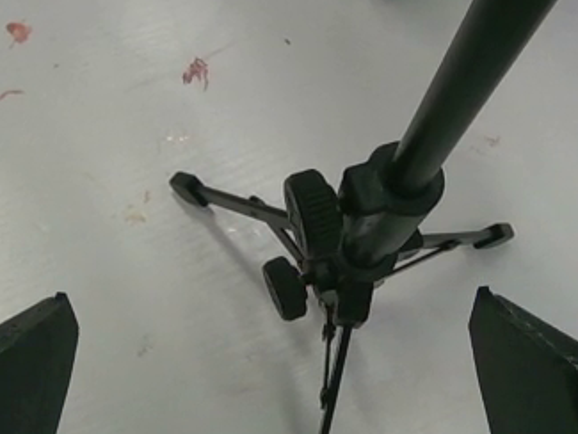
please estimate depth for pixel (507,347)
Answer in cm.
about 12.5 centimetres

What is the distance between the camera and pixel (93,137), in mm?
about 340 millimetres

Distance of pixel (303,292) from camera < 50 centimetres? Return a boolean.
true

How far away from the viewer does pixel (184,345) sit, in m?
about 0.314 metres

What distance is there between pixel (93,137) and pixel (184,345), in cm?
about 11.1 centimetres

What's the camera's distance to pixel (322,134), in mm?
about 347 millimetres

